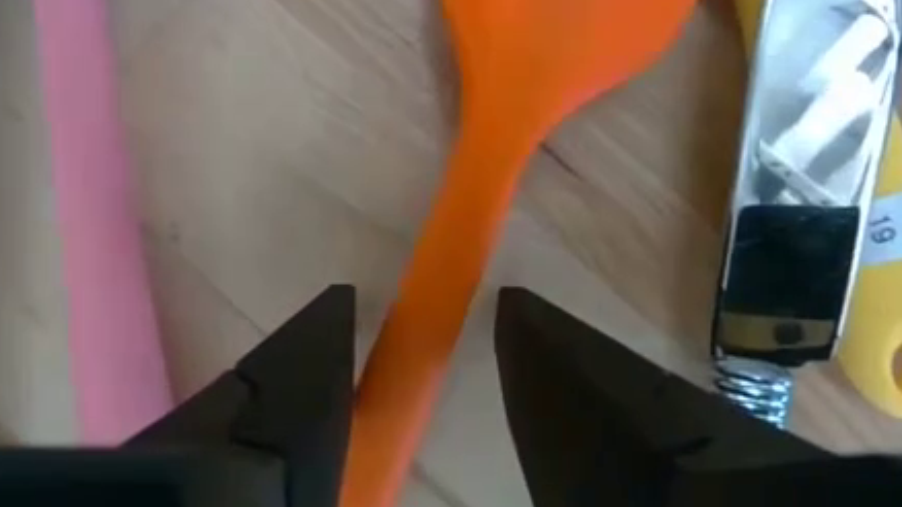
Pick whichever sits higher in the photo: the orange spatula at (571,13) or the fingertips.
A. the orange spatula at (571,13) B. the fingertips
A
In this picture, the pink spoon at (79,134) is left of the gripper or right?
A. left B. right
A
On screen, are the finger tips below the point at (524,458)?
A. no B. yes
A
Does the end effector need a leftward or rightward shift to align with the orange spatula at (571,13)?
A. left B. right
B
